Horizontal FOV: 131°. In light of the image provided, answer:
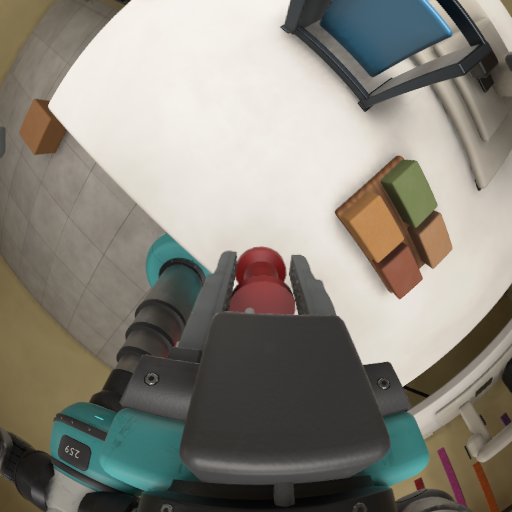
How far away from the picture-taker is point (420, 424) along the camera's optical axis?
852 millimetres

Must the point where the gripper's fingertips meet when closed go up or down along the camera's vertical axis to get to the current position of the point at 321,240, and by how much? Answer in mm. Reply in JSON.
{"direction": "up", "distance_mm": 32}

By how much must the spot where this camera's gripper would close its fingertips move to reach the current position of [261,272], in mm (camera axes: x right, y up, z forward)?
(-2, -7, -6)

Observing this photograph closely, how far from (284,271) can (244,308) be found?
0.058m

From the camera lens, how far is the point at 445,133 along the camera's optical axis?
278 mm

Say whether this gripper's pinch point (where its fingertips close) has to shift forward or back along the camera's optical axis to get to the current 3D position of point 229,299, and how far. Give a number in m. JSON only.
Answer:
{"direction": "back", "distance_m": 0.043}

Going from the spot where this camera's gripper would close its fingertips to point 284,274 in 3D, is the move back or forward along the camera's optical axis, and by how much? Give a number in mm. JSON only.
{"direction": "forward", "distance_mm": 20}

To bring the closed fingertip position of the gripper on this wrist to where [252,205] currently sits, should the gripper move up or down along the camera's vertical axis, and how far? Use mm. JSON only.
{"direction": "up", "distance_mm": 84}

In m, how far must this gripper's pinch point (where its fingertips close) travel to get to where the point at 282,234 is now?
0.204

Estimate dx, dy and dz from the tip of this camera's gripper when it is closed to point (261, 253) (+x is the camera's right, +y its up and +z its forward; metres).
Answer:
(-0.001, 0.007, 0.012)

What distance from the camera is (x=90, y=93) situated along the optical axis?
24.9cm

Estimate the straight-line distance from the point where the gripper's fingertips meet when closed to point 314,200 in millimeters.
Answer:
215

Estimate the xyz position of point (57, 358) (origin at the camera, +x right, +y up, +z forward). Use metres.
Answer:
(-1.752, -0.905, 1.275)

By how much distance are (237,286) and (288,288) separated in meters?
0.033

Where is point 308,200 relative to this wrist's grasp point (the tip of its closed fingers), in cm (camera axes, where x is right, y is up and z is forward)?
(7.8, 9.3, 17.3)

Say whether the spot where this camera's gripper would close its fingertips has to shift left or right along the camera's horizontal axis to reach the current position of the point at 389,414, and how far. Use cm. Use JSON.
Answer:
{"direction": "right", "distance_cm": 3.1}

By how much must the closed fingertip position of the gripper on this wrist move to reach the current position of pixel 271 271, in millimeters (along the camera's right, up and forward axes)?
(6, -6, 0)

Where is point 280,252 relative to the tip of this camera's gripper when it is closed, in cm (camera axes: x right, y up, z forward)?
(3.6, 1.1, 20.9)

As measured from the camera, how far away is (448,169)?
12.10 inches

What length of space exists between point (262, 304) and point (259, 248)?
57mm
